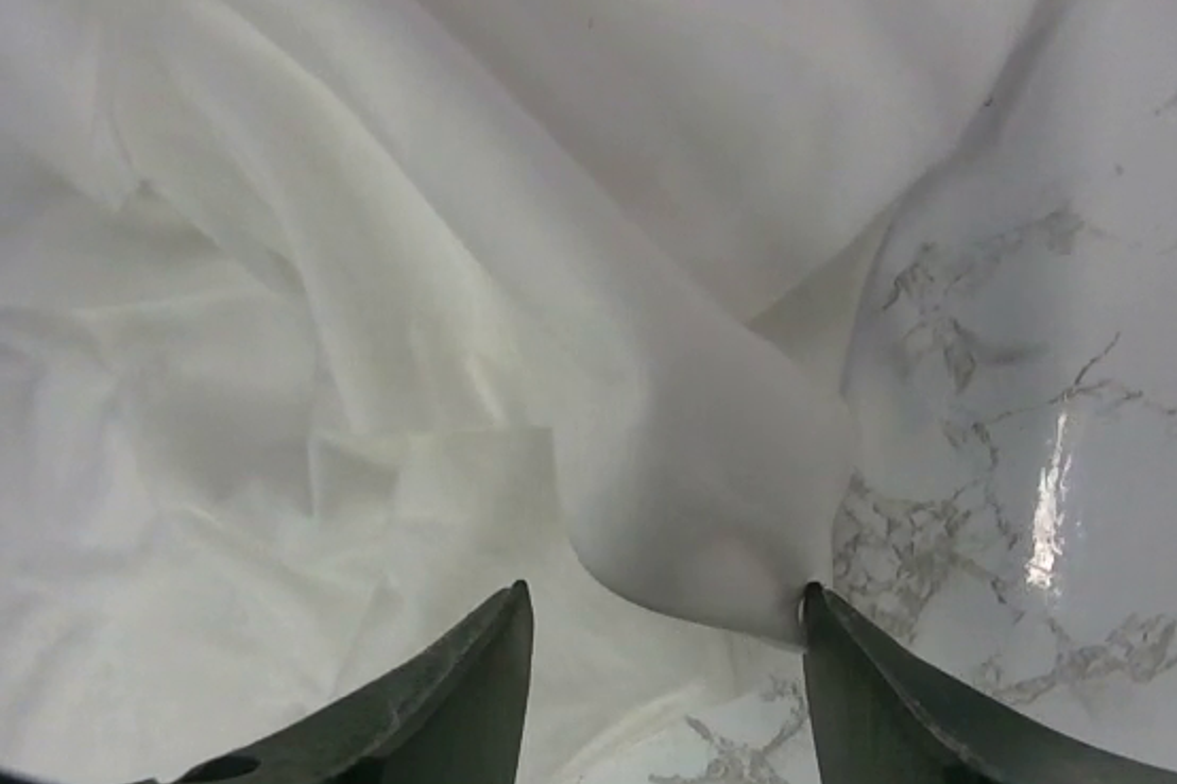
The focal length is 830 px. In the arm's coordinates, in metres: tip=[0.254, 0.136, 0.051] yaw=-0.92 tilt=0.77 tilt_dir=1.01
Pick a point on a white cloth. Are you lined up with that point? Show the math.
White cloth: pixel (389, 275)
Going straight down, the gripper lands at: (725, 560)
Offset right in the image: about -0.058 m
Offset up in the image: about 0.061 m
Image right, in the arm's axes = (cos(yaw), sin(yaw)) = (cos(-0.92), sin(-0.92)) = (0.606, -0.796)
Image up, in the arm's axes = (-sin(yaw), cos(yaw)) = (0.796, 0.606)
Move = offset right * image right + offset up * image up = -0.058 * (0.606, -0.796) + 0.061 * (0.796, 0.606) = (0.013, 0.083) m
New position = tip + move = (0.254, 0.136) + (0.013, 0.083) = (0.267, 0.219) m
Length of the move = sqrt(0.013^2 + 0.083^2) = 0.084 m
Lined up (within 0.02 m)? 0.084 >= 0.02, so no
